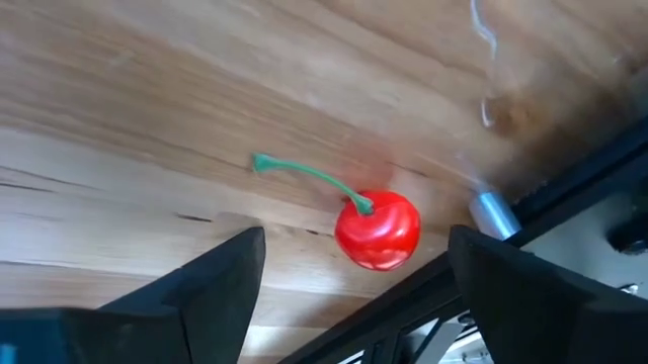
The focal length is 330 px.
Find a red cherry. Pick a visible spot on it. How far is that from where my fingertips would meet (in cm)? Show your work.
Where the fingertips would meet: pixel (360, 238), depth ~ 10.9 cm
Red cherry: pixel (377, 237), depth ~ 10.1 cm
Forward = object depth - fingertip depth = 10.1 - 10.9 = -0.8 cm
Right of the fingertips ~ 0.4 cm
Down from the fingertips ~ -0.2 cm
Straight-line distance = sqrt(forward**2 + right**2 + down**2) = sqrt((-0.8)**2 + 0.4**2 + (-0.2)**2) = 0.9 cm
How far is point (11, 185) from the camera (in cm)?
8.0
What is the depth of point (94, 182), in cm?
8.5
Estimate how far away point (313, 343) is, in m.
0.22
